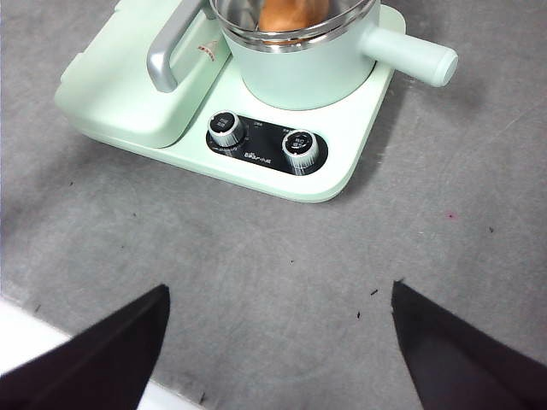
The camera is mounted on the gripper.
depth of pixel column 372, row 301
Looks like 36.0 cm.
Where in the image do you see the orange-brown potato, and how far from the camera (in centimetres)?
column 286, row 13, 35.6 cm
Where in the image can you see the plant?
This photo doesn't show any plant.
